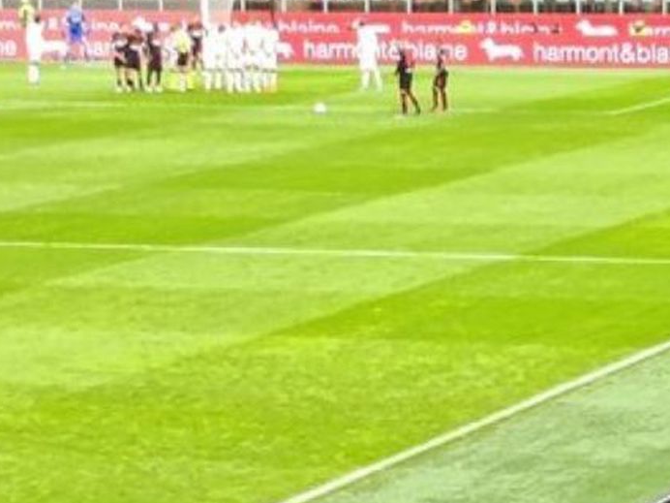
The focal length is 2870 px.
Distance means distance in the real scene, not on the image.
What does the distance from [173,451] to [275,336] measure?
275 inches

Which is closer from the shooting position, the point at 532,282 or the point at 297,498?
the point at 297,498

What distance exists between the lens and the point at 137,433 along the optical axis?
32.2 m

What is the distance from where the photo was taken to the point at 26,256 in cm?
4595

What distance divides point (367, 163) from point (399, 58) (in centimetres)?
982

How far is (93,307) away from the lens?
40852 mm

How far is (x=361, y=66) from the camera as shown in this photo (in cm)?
7702

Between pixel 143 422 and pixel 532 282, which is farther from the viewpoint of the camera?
pixel 532 282

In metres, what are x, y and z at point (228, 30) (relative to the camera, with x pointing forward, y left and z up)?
(78.55, 2.90, 6.04)

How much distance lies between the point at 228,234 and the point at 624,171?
448 inches

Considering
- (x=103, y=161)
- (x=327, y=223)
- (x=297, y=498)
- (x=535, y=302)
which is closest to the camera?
(x=297, y=498)

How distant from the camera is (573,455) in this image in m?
31.0

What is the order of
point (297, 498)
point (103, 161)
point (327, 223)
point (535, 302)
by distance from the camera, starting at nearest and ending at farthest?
point (297, 498)
point (535, 302)
point (327, 223)
point (103, 161)

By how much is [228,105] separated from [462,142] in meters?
12.9

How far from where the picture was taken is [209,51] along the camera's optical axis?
79.1m

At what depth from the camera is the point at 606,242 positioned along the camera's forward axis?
46579mm

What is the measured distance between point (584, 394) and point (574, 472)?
411 centimetres

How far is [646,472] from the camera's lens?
30.0m

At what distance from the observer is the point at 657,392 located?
3421 centimetres

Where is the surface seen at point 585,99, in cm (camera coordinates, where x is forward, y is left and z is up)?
(7292, -638, 387)

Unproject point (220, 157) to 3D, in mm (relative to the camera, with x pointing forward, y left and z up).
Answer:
(60078, 2400, 1965)

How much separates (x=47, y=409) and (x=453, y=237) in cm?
1478

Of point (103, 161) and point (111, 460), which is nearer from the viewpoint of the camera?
point (111, 460)
